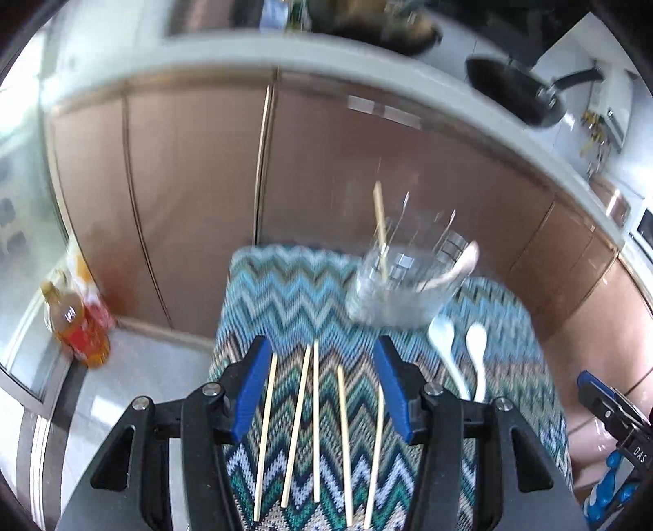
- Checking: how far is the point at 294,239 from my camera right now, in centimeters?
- ~43.6 centimeters
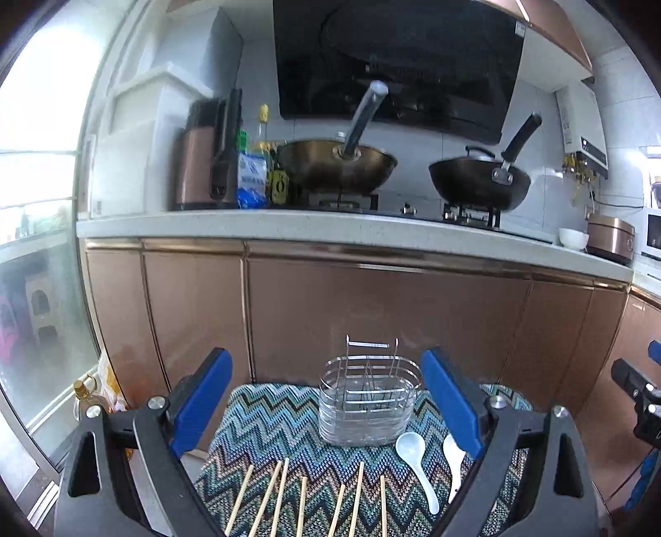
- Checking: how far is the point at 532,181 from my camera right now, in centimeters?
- ~83.9 centimeters
